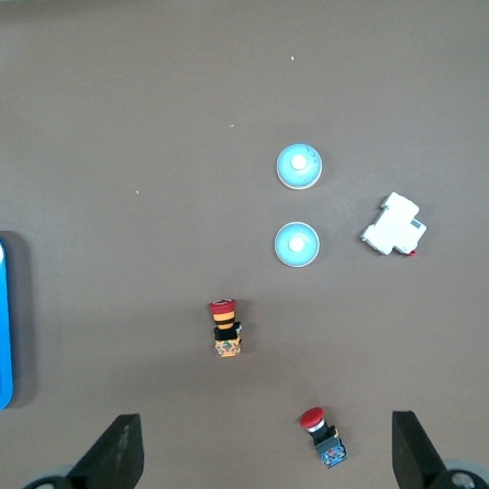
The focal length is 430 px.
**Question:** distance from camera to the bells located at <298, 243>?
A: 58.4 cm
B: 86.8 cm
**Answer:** A: 58.4 cm

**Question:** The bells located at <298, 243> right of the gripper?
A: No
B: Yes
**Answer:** B: Yes

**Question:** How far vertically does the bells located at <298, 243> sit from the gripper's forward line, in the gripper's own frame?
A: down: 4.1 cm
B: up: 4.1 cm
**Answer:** B: up: 4.1 cm

